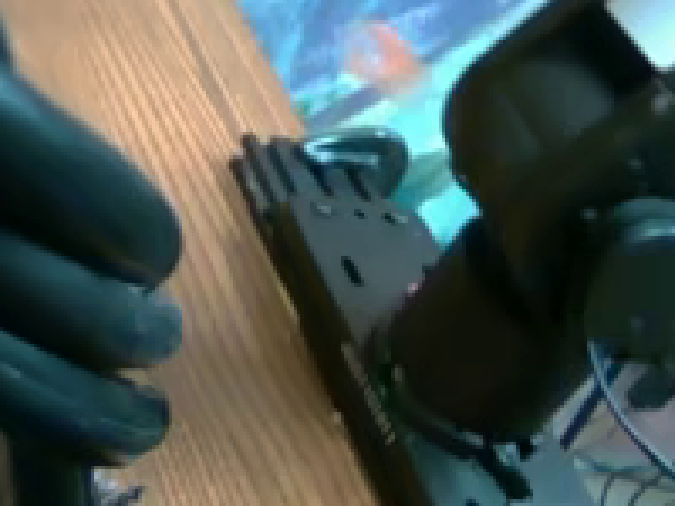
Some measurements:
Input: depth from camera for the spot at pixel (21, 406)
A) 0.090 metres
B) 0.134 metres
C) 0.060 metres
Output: C
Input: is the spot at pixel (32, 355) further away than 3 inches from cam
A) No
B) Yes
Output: A
